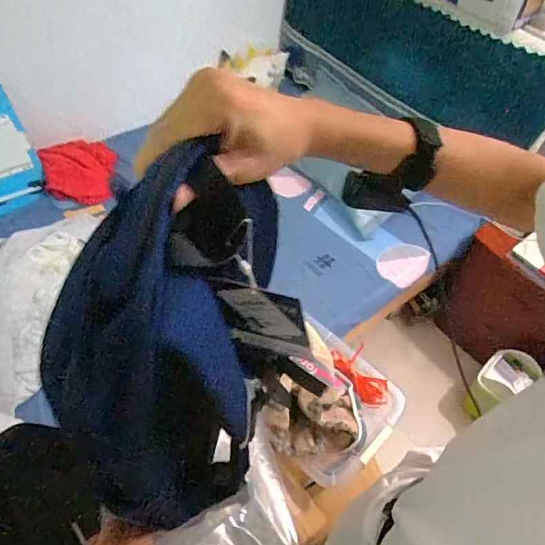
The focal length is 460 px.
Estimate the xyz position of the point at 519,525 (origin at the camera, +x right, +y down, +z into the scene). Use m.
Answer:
(0.148, 0.151, 0.248)

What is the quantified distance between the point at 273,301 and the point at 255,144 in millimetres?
127

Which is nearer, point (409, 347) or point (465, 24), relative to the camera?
point (465, 24)

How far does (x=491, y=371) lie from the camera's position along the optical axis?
4.893 feet

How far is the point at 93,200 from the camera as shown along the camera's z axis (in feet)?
5.87

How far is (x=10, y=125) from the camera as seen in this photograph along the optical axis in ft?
5.38

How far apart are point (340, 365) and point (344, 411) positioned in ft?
0.34

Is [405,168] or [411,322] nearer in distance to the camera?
[405,168]

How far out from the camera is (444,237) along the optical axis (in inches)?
49.37

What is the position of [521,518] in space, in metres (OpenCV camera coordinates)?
(0.151, 0.149, 0.250)

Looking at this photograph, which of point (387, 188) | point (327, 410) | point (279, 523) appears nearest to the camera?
point (387, 188)

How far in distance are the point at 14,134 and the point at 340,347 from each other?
1377 millimetres

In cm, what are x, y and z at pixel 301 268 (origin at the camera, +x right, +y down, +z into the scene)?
(10.6, -0.1, 149.5)

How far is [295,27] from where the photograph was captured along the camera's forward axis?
6.511 ft

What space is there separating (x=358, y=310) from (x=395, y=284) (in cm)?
15.3

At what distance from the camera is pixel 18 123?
166.3cm

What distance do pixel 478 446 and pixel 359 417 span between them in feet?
1.41

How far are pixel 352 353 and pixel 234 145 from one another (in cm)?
64.5

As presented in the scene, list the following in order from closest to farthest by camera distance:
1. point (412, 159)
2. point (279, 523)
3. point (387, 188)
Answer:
1. point (412, 159)
2. point (387, 188)
3. point (279, 523)

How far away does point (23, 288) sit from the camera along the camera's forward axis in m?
1.29

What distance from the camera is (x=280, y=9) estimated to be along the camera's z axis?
193.0 cm

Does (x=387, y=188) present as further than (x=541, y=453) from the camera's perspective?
Yes

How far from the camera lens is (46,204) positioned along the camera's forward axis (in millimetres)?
1716
